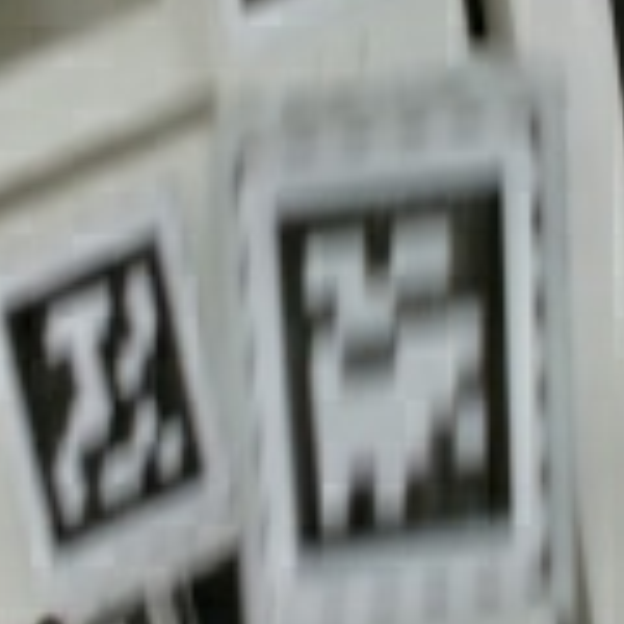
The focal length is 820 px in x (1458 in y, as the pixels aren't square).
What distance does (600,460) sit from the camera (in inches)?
6.96

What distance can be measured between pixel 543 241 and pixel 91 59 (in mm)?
69

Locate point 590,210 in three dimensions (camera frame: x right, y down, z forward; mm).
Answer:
(59, -12, 170)

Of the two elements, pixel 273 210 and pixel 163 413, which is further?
pixel 163 413

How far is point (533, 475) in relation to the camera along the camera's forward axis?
3.22 inches

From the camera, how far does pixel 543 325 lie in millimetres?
80

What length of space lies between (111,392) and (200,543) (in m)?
0.017

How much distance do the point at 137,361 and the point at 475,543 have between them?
0.172 ft

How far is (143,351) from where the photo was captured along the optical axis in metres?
0.114

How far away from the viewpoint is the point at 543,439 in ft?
0.267

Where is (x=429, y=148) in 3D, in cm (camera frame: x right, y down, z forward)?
(1.1, -0.9, 7.8)

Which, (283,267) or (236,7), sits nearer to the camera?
(283,267)

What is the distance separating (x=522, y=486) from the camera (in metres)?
0.082

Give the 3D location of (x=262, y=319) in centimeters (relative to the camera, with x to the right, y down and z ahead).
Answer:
(-0.5, 0.0, 8.0)

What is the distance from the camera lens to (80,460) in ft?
0.381

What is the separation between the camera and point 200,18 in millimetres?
117

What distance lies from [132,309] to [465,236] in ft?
0.173

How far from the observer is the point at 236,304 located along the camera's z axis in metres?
0.080

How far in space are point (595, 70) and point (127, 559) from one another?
10.8cm

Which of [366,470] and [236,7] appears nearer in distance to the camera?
[366,470]

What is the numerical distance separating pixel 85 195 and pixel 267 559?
47 millimetres
